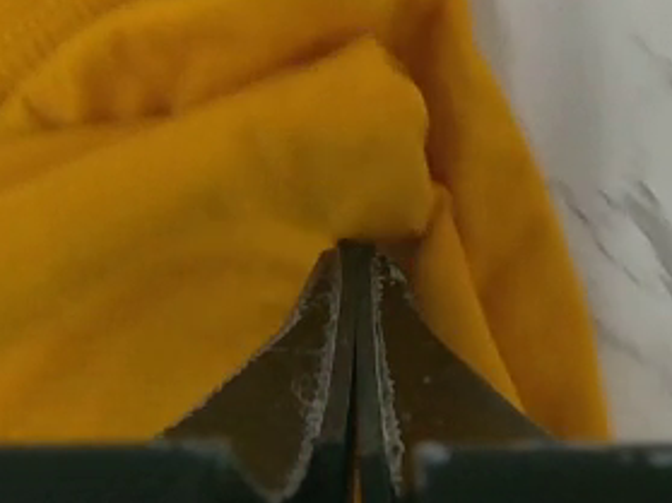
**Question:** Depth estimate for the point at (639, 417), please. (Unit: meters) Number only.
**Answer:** 0.156

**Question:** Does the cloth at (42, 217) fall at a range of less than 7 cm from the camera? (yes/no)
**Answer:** no

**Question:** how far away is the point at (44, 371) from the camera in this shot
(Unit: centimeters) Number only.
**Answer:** 17.0

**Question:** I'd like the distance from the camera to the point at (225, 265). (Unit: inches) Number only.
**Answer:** 6.3

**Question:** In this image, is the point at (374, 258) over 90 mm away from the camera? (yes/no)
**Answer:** yes

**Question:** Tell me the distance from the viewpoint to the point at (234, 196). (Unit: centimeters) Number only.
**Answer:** 15.4

